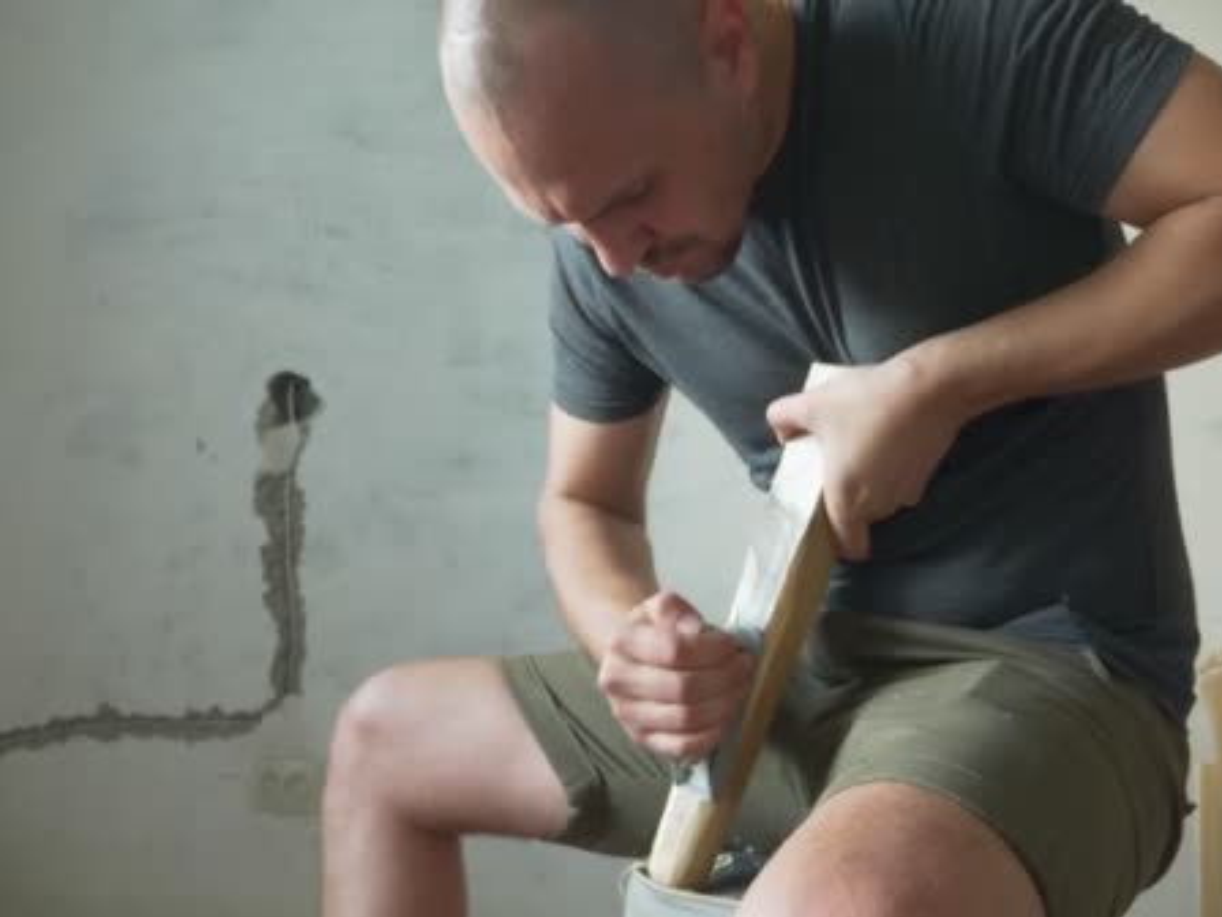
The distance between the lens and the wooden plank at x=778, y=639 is 1.46m.
